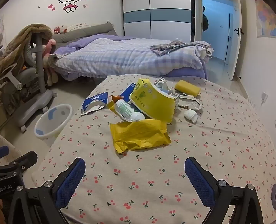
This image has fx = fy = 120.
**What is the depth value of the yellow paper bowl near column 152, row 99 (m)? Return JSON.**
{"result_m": 0.269}

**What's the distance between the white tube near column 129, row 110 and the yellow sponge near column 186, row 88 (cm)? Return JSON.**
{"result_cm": 23.6}

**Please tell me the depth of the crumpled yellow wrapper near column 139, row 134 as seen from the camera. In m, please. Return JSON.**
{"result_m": 0.250}

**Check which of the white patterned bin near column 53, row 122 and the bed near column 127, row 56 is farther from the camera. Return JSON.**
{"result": "bed"}

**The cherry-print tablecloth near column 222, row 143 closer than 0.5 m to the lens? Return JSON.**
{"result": true}

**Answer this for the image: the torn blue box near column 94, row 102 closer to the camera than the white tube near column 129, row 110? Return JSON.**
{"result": false}

